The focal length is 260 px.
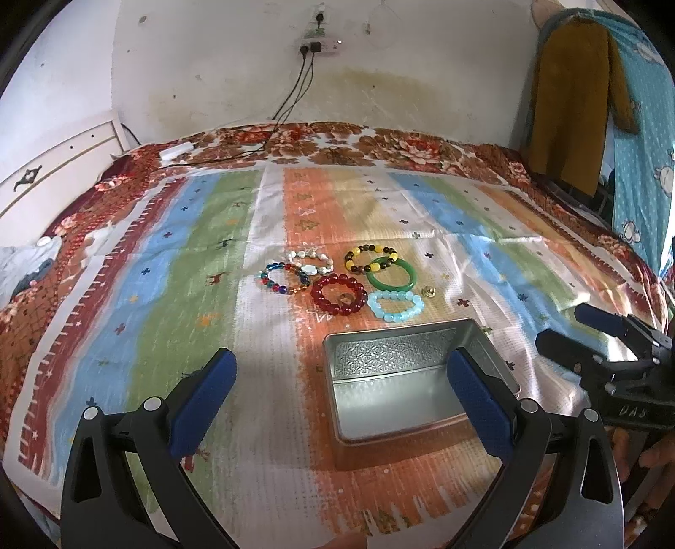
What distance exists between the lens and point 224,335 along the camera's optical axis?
0.256 m

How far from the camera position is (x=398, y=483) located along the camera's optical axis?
0.155 m

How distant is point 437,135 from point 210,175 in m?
1.035

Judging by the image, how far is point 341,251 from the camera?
16.27 inches

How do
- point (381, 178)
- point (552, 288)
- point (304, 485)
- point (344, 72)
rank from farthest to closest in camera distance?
point (344, 72), point (381, 178), point (552, 288), point (304, 485)

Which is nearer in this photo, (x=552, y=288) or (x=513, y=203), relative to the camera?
(x=552, y=288)

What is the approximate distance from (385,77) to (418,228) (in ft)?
2.843

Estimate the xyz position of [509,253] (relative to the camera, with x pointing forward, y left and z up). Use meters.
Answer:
(0.468, -0.356, 0.055)

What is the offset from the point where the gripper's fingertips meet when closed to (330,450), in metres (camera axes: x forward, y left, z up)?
(0.050, 0.009, -0.106)

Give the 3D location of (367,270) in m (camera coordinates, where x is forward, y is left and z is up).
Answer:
(0.368, -0.036, 0.012)

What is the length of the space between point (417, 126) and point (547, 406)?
1.213 m

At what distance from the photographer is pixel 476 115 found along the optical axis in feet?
3.307

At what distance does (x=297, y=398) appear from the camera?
0.217m

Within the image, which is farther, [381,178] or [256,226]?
[381,178]

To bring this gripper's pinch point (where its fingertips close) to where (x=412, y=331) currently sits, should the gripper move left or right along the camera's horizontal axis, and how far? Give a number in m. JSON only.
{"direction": "right", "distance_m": 0.061}

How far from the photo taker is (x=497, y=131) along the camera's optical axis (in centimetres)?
106.8

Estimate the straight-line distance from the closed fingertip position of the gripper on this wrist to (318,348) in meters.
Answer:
0.144

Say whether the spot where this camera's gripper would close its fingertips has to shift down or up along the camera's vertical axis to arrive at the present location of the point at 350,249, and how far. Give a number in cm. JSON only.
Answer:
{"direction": "up", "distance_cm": 8.2}

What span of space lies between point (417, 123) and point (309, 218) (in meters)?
0.922

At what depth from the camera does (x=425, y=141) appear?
98.6cm

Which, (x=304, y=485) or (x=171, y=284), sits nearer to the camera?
(x=304, y=485)

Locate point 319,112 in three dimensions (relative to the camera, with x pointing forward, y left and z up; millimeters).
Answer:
(947, 98, 711)

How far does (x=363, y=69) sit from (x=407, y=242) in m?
0.910

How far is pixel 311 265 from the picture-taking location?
374 millimetres

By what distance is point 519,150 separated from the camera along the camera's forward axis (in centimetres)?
106.8

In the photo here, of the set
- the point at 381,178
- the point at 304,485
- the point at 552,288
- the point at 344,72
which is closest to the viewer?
the point at 304,485

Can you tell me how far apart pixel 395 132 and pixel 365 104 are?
185 millimetres
